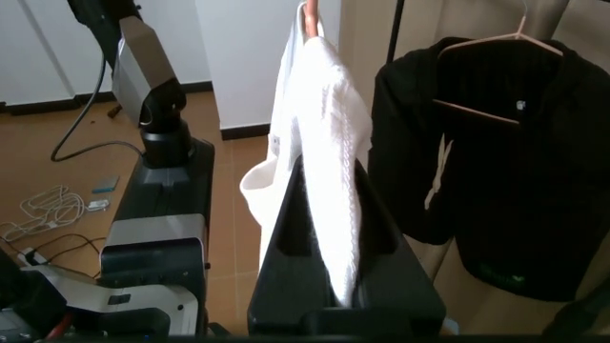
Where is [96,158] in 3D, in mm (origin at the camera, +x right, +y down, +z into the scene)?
(-1367, -90, 1996)

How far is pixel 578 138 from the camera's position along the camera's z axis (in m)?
0.489

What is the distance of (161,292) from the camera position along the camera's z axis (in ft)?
1.344

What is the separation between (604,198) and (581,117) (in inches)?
5.65

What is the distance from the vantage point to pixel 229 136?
1999mm

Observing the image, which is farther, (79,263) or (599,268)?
(79,263)

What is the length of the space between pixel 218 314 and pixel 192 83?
6.058ft

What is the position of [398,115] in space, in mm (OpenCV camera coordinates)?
(184, -109, 591)

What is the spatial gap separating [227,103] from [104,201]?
35.74 inches

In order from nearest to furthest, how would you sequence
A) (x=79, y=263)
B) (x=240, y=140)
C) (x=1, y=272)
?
(x=1, y=272)
(x=79, y=263)
(x=240, y=140)

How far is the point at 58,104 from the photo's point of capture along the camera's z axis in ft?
8.048

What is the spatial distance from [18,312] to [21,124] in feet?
9.324

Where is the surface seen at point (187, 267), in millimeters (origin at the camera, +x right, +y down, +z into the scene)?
(-171, 140, 447)

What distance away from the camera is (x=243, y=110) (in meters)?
1.953

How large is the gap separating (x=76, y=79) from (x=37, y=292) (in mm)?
2723

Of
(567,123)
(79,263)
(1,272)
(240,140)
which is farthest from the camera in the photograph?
(240,140)

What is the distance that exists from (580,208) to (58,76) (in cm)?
309.7

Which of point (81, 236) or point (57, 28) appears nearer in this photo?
point (81, 236)

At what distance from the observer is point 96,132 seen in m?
2.196

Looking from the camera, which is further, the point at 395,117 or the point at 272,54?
the point at 272,54

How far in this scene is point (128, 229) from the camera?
18.44 inches

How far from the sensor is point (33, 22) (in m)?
2.096

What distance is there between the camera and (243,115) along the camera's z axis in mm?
1971
